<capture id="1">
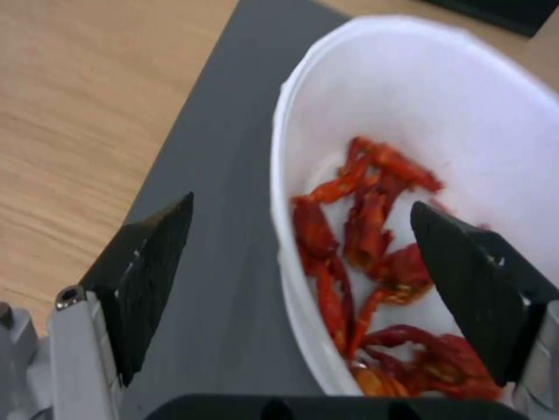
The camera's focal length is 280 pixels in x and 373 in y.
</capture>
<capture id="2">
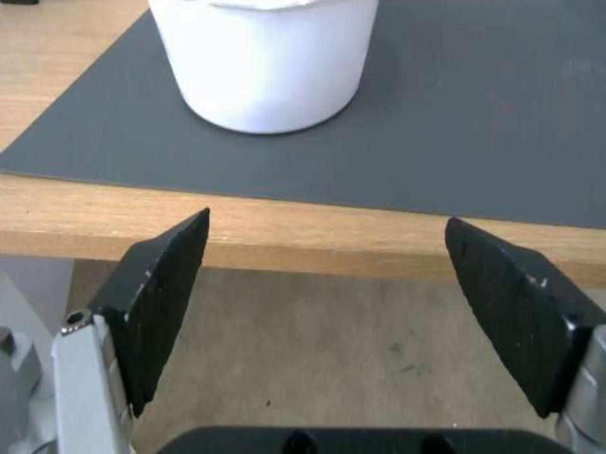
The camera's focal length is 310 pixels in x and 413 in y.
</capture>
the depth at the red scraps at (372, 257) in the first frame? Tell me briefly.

Maybe 0.213 m.

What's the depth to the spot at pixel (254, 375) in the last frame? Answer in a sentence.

I'd say 0.938 m.

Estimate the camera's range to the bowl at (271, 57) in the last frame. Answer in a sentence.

It's 0.223 m away.

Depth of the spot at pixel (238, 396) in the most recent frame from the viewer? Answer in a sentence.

The spot at pixel (238, 396) in the most recent frame sits about 0.899 m away.

